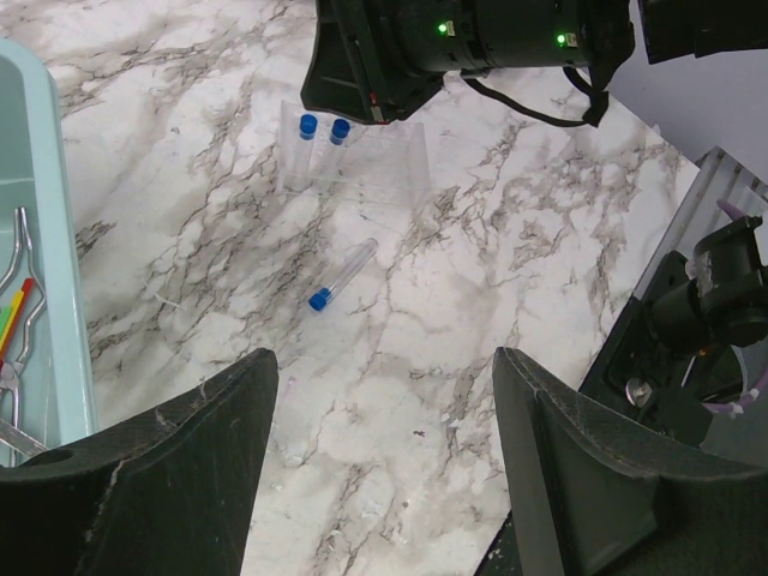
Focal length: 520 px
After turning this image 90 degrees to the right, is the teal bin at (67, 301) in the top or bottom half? top
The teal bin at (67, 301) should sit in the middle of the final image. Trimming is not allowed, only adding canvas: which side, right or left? left
